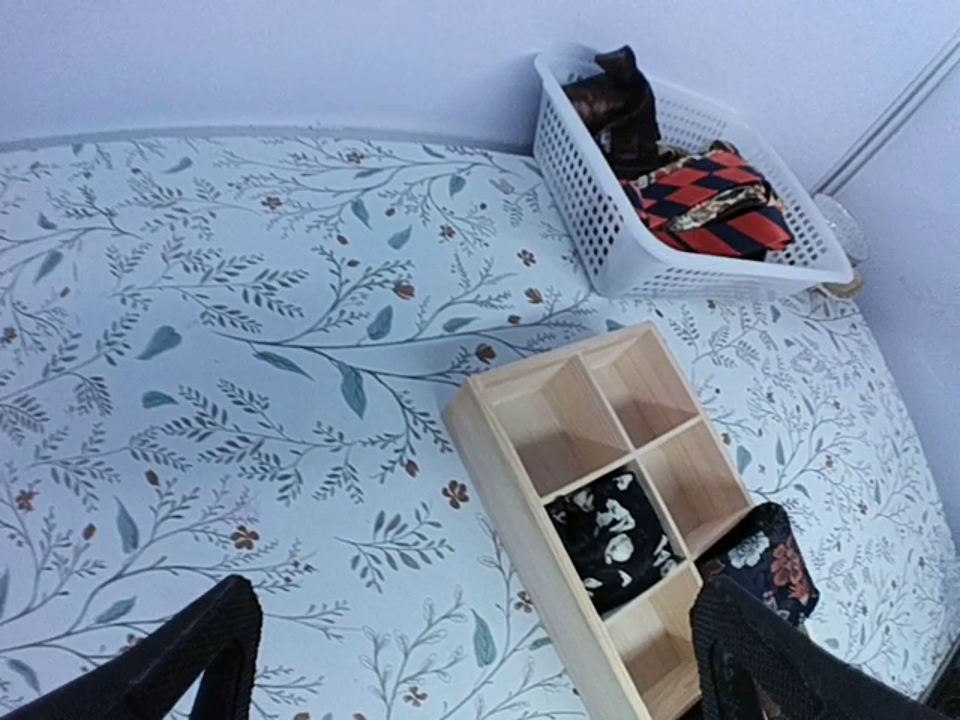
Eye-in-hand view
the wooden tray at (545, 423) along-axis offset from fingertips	23.0 cm.
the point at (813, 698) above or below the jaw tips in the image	Below.
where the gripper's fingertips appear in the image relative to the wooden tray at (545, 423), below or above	Below.
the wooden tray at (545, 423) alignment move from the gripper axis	4.7 cm to the right, 10.6 cm down.
